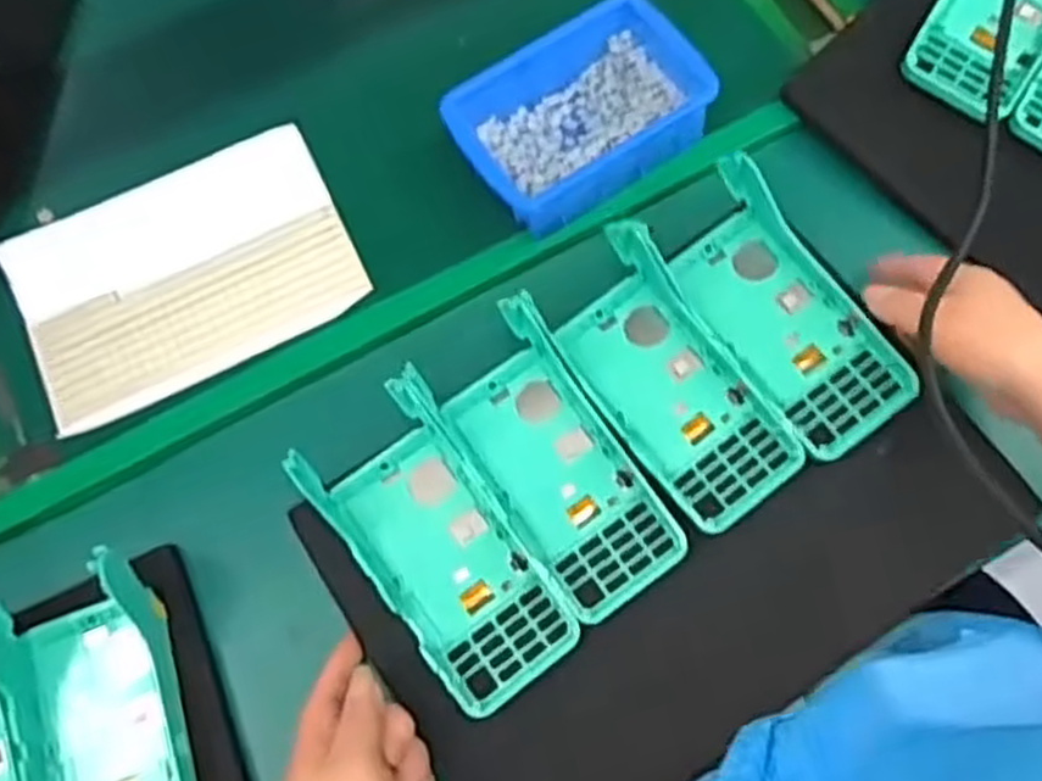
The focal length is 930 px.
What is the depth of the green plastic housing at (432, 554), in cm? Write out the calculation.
Edges: (292, 450), (490, 716)
Physical span ≈ 17.9 cm
Span in pixels = √((490 - 292)² + (716 - 450)²) = 332 px
Distance = focal length · physical span / span in pixels = 930 · 17.9 / 332 = 50.1 cm
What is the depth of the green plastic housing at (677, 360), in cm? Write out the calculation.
Edges: (605, 227), (788, 481)
Physical span ≈ 17.6 cm
Span in pixels = √((788 - 605)² + (481 - 227)²) = 313 px
Distance = focal length · physical span / span in pixels = 930 · 17.6 / 313 = 52.3 cm
